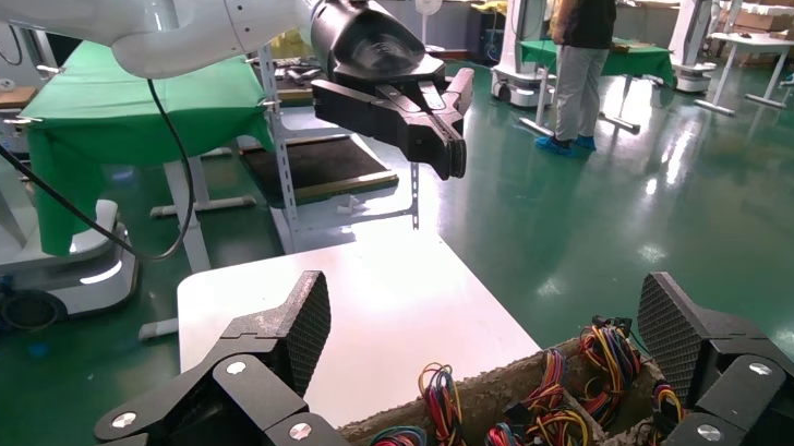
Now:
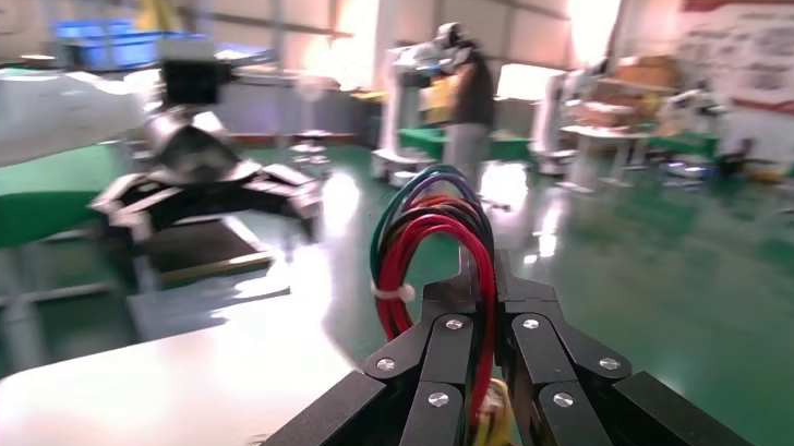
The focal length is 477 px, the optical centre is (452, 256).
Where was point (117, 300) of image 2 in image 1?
[261, 213]
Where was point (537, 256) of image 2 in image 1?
[661, 186]
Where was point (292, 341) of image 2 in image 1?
[427, 261]
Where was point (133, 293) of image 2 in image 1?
[276, 207]
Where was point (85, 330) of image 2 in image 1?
[234, 239]
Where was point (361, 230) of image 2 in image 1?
[481, 151]
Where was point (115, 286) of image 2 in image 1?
[258, 199]
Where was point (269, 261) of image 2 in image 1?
[395, 179]
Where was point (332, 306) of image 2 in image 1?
[450, 226]
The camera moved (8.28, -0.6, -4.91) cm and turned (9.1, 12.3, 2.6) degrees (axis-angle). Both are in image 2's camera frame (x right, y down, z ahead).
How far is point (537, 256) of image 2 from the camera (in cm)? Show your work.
Same point in image 1: (661, 186)
Lens distortion: small
Without the rotation = (661, 186) rotated by (-9.1, -12.3, -2.6) degrees = (545, 258)
Parallax in x = 545 - 537 = 8 px, too small to triangulate
Estimated depth ≈ 358.5 cm
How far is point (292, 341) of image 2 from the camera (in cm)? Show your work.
Same point in image 1: (427, 261)
Lens distortion: small
Without the rotation = (427, 261) rotated by (-9.1, -12.3, -2.6) degrees = (322, 343)
Parallax in x = 322 - 292 = 30 px
Pixels from centre = 322 - 452 = -130 px
Depth = (focal length × move right - pixels from centre × move ahead) / parallax = (477 × 8.28 - (-130) × (-4.91)) / 30 = (3949.56 - 638.3) / 30 = 3311.26 / 30 = 110.4 cm
